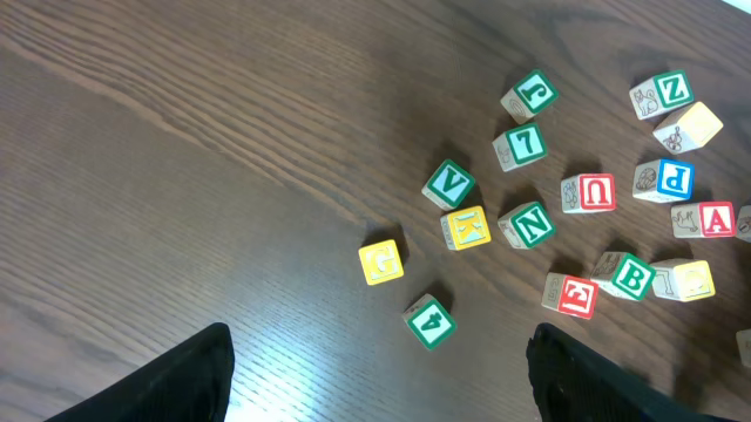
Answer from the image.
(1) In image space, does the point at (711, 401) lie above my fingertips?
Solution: No
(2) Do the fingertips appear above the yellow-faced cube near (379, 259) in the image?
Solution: No
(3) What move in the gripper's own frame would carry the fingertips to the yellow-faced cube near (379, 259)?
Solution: 0.1 cm right / 9.5 cm down / 18.4 cm forward
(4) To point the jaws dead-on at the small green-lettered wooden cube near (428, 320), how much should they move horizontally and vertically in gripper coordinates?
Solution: 4.0 cm right / 13.7 cm down
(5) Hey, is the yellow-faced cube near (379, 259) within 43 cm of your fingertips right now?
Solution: Yes
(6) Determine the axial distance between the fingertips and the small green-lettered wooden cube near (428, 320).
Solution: 16.1 cm
